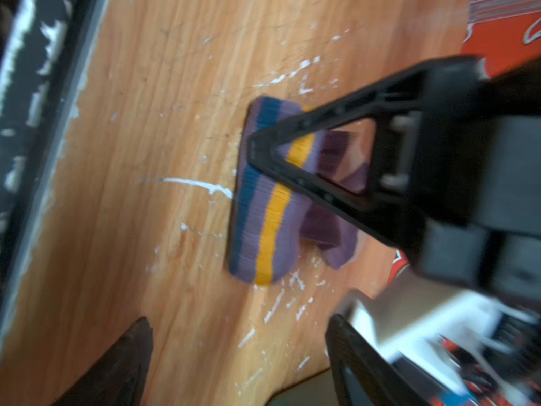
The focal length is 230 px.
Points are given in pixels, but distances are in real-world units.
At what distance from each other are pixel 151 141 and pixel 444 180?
0.11 metres

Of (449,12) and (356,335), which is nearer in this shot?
(356,335)

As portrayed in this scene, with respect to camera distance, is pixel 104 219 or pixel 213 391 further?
pixel 213 391

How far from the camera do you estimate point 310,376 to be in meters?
0.34

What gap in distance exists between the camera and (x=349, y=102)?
0.10 metres

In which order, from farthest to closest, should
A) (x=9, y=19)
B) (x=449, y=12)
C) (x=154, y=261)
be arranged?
1. (x=449, y=12)
2. (x=154, y=261)
3. (x=9, y=19)

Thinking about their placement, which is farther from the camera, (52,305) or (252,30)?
(252,30)

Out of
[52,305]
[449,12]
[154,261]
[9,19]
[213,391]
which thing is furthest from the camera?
[449,12]

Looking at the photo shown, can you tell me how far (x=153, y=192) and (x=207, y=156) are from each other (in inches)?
1.26

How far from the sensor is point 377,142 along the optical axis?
0.10 metres

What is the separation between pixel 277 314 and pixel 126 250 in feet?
0.53

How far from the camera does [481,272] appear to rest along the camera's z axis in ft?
0.24

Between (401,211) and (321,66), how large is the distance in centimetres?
13.1

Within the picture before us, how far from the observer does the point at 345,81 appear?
212 millimetres

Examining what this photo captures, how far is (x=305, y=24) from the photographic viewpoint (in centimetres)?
15.1

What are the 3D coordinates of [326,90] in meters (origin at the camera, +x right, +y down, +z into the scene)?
(0.044, -0.085, 0.191)

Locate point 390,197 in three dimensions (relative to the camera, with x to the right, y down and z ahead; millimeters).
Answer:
(45, -2, 95)

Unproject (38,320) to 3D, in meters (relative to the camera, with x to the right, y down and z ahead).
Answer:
(-0.083, 0.040, 0.073)

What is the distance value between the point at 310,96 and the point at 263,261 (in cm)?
11.9

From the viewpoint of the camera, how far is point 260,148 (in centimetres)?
12.0

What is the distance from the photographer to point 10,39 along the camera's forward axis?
5.5cm

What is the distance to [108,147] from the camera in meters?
0.08

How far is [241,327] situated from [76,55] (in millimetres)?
177
